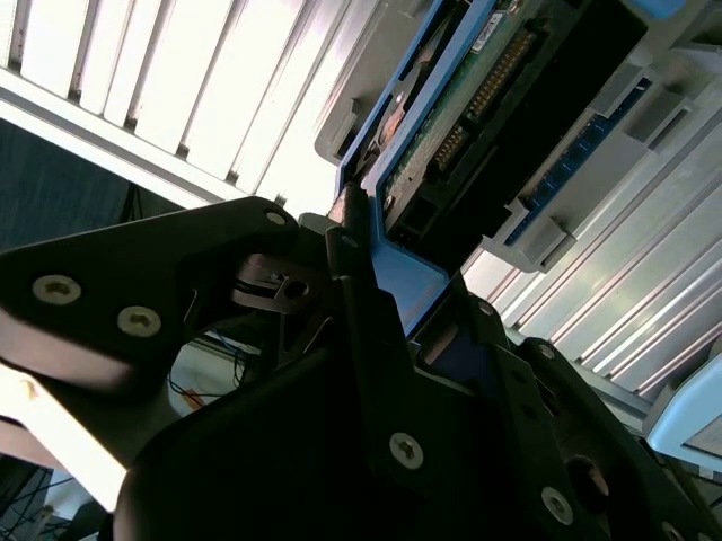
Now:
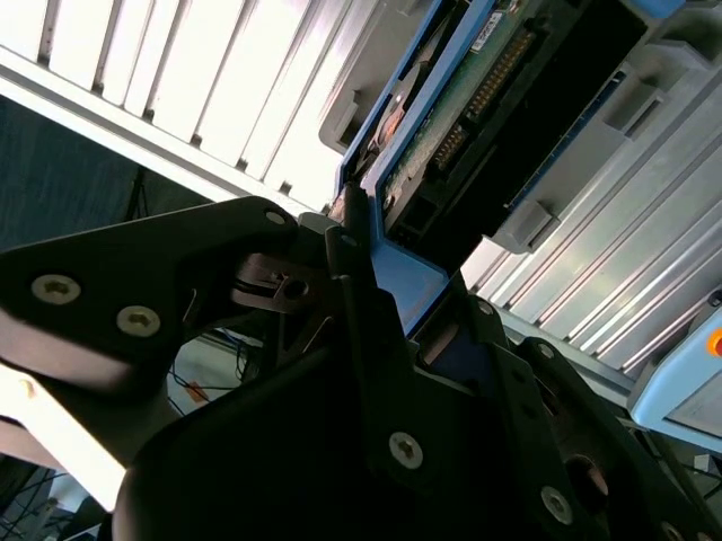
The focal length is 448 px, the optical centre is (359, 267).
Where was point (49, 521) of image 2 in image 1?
[45, 528]
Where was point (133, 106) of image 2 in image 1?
[114, 115]
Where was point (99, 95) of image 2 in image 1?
[76, 103]
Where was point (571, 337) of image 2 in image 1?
[584, 358]
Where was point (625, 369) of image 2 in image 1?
[641, 391]
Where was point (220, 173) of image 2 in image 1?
[209, 186]
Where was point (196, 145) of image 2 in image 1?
[183, 157]
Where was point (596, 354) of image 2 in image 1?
[610, 376]
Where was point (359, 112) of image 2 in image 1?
[358, 121]
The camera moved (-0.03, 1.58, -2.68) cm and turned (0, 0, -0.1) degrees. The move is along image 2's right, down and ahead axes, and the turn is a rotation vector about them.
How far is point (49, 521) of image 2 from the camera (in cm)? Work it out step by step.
Match in image 1: (45, 528)
Lens distortion: small
Corrected for the turn = (45, 528) rotated by (0, 0, 0.1) degrees = (45, 527)
Shift in y = 527 - 521 = 6 px, too small to triangulate
Estimated depth: about 191.0 cm
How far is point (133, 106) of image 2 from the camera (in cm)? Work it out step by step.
Match in image 1: (114, 115)
Lens distortion: small
Corrected for the turn = (114, 115) rotated by (0, 0, 0.1) degrees = (114, 115)
Shift in x = 114 - 133 = -19 px
Pixels from centre = 114 - 359 = -245 px
Depth = (focal length * move right - pixels from centre * move ahead) / shift = (448 * (-0.03) - (-245) * (-2.68)) / (-19) = (-13.44 - 656.6) / (-19) = -670.04 / (-19) = 35.3 cm
